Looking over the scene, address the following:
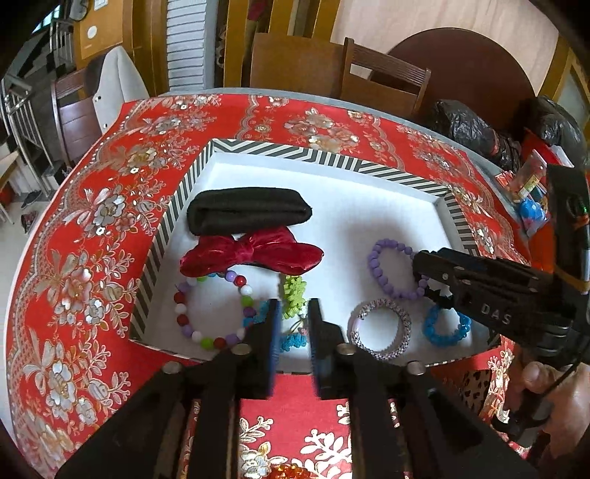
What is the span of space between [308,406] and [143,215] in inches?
9.51

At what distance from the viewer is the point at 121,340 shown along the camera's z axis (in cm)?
13.6

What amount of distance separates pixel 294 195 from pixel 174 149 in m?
0.210

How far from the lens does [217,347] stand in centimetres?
14.7

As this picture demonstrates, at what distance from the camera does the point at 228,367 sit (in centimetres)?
6.3

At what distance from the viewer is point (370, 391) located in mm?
55

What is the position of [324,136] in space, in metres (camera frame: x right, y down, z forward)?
(0.048, -0.183, 0.342)

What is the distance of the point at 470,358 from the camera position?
0.170 meters

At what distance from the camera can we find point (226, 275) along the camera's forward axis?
0.589 ft

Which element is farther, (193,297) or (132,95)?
(132,95)

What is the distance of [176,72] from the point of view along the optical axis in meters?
0.688

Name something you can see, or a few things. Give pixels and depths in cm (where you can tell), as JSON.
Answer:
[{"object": "red floral tablecloth", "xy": [92, 235]}, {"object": "multicoloured bead bracelet", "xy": [214, 306]}, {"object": "green-and-blue beaded chain", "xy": [292, 294]}, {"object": "striped-rim tray", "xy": [333, 158], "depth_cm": 25.2}, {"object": "folded black band", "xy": [249, 212]}, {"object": "red velvet bow", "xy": [250, 254], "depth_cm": 17.5}]

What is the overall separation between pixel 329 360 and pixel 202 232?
0.473 ft

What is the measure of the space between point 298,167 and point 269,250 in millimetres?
133

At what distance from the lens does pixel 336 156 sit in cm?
25.0

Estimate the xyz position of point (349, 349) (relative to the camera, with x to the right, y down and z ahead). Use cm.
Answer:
(2.1, 3.9, 7.8)

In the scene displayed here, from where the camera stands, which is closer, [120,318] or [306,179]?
[120,318]

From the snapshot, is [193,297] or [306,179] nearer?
[193,297]
